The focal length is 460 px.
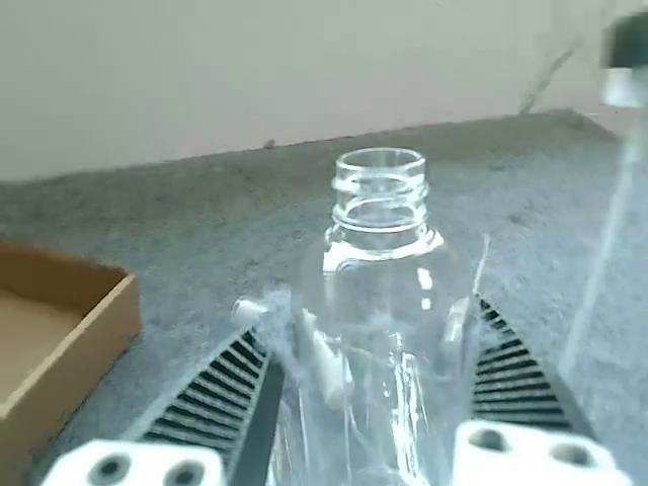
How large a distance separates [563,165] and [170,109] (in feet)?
1.455

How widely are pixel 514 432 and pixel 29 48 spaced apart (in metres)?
0.420

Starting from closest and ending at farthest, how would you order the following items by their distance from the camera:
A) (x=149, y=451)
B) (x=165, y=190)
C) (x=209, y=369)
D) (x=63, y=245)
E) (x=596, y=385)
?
(x=149, y=451), (x=209, y=369), (x=596, y=385), (x=63, y=245), (x=165, y=190)

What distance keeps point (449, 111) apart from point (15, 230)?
19.15 inches

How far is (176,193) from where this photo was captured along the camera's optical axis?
0.423 m

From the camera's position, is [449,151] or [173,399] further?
[449,151]

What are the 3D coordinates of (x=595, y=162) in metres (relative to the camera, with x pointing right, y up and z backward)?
(0.329, 0.095, -0.555)

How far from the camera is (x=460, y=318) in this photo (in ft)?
0.354

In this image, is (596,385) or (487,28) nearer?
(596,385)

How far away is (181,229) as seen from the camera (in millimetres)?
376

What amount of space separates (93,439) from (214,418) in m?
0.168

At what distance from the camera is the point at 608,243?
39.7 centimetres

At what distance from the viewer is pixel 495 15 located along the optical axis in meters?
0.534

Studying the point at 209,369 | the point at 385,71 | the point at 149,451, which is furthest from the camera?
the point at 385,71

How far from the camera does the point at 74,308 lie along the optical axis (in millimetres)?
281

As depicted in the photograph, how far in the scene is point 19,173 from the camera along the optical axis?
1.294 ft

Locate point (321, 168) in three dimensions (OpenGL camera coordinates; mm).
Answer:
(-2, 78, -492)

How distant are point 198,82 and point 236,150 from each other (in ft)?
0.256

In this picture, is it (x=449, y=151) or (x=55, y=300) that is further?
(x=449, y=151)

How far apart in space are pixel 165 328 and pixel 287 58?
0.294 m

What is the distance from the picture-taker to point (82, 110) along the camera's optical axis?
393mm

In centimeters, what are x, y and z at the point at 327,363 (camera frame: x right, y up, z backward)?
(0.1, -3.0, -11.3)

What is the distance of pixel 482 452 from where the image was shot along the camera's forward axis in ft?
0.244
